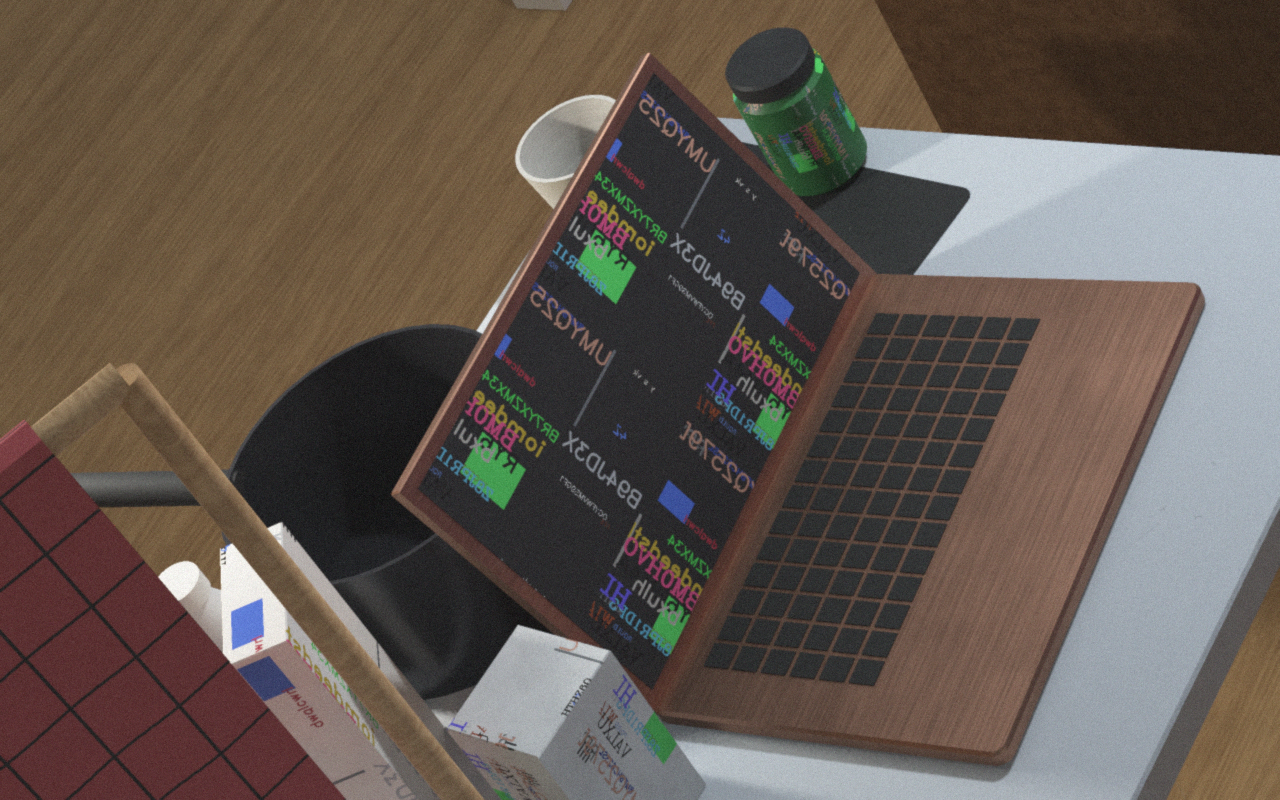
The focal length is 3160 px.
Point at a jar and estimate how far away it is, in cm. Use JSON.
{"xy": [795, 111], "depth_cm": 196.0}
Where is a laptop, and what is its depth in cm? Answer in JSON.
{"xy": [790, 450], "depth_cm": 185.1}
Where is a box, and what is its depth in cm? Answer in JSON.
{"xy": [315, 684], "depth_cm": 167.5}
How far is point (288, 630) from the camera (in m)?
1.659
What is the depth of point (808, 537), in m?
1.797
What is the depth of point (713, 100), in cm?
355.1
